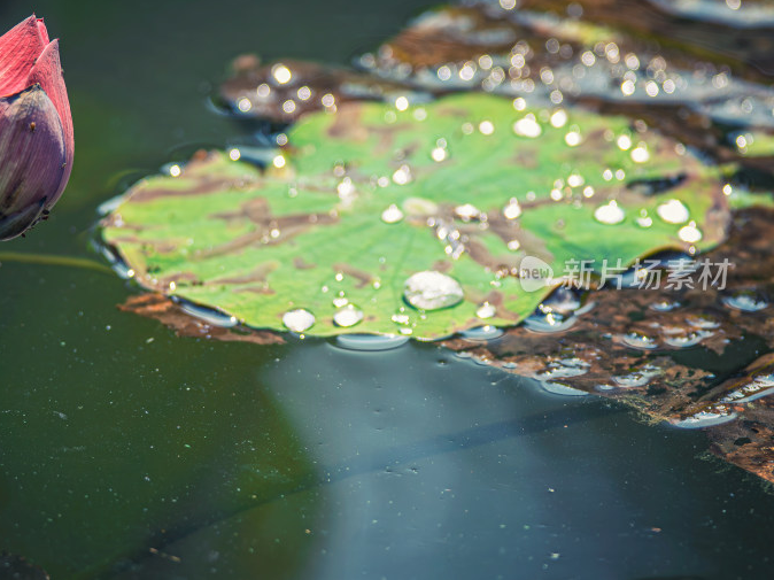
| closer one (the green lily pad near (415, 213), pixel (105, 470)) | pixel (105, 470) |
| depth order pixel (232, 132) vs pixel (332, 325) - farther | pixel (232, 132) |
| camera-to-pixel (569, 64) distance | 86.0 cm |
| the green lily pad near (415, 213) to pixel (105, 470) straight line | 23.2 cm |
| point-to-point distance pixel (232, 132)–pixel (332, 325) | 21.0 cm |
